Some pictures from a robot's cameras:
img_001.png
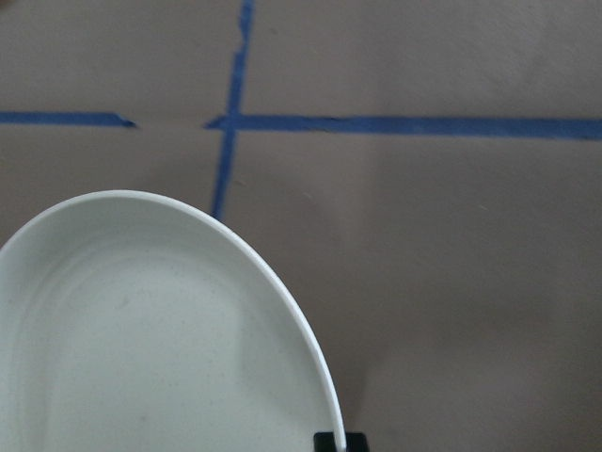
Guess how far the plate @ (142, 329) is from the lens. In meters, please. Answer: 0.205
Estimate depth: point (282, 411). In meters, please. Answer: 0.179
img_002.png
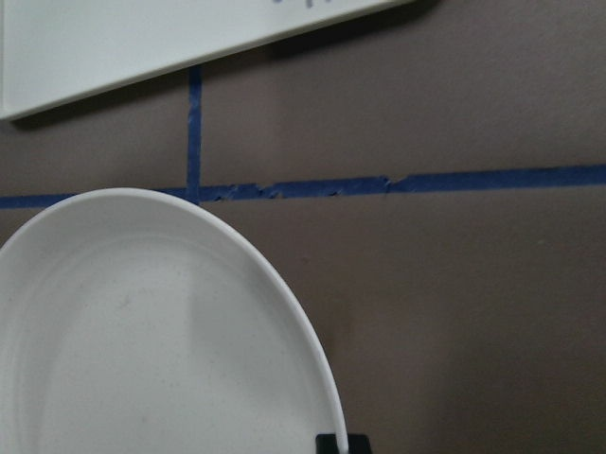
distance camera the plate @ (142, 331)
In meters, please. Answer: 0.203
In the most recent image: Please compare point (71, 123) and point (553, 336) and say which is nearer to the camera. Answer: point (553, 336)
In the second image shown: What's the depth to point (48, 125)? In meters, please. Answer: 0.346
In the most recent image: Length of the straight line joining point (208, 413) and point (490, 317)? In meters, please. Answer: 0.142
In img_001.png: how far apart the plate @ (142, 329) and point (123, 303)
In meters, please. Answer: 0.016
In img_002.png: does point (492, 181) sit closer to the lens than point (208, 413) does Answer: No
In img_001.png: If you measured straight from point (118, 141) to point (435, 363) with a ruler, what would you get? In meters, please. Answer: 0.241
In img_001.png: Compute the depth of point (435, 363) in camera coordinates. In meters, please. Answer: 0.213
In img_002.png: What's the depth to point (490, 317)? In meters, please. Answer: 0.220
